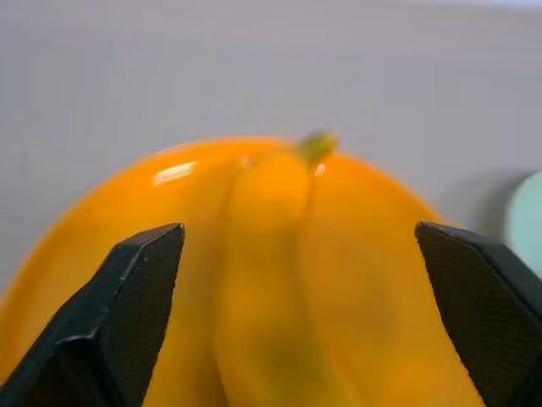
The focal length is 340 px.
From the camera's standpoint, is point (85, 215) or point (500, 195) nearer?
point (85, 215)

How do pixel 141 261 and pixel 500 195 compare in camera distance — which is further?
pixel 500 195

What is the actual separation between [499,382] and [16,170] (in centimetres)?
25.4

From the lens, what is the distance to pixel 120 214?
17.9cm

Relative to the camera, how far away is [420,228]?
0.101m

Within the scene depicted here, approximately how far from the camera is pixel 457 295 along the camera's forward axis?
3.19 inches

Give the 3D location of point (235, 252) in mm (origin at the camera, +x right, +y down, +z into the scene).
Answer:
(-15, 20, 142)

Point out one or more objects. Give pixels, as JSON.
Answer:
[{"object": "yellow banana", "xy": [272, 279]}]

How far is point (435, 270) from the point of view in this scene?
3.63 inches

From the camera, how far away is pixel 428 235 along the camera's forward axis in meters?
0.096

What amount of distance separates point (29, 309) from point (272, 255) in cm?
10.3

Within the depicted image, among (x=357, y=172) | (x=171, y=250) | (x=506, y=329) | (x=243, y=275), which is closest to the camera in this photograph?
(x=506, y=329)

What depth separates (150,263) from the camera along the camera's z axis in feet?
0.251

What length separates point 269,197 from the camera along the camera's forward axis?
0.162 metres

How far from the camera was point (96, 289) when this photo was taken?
6.4 centimetres

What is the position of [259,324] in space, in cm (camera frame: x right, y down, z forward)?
(-0.4, 4.4, 12.2)

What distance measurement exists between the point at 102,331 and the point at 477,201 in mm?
221
